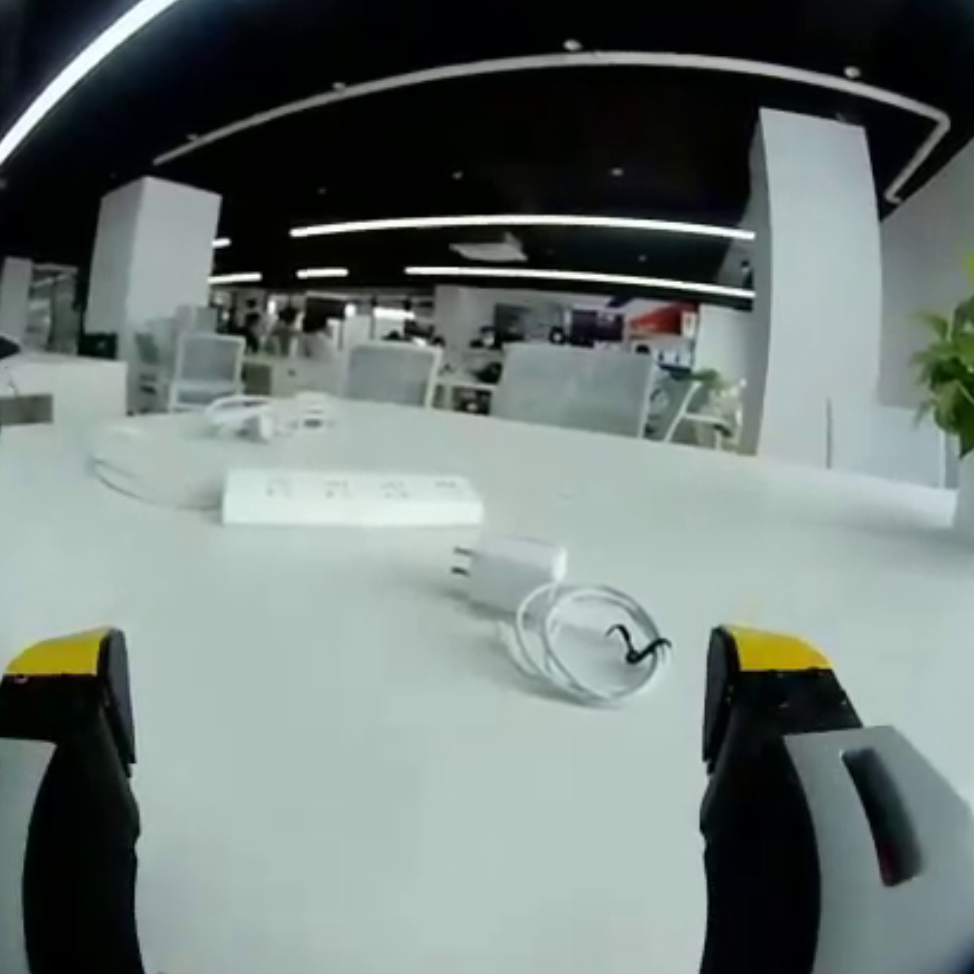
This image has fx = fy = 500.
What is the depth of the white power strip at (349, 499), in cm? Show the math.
True span ≈ 20.9 cm
Endpoints: (220, 494), (482, 505)
Span in the image = sqrt((482 - 220)^2 + (505 - 494)^2) = 262 px
Depth = focal length * true span / span in the image = 500 * 20.9 / 262 = 39.9 cm
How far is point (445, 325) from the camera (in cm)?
466.3
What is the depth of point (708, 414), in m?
2.330
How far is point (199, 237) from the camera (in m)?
4.345
